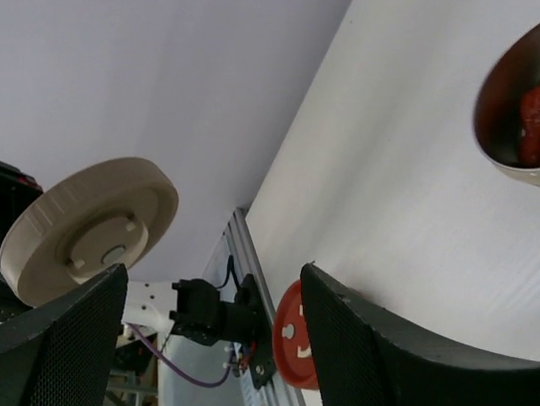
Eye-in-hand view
Query: How far apart are the fingertips and the box at [508, 124]?
Result: Measured from the fingertips, the box at [508, 124] is 277 millimeters away.
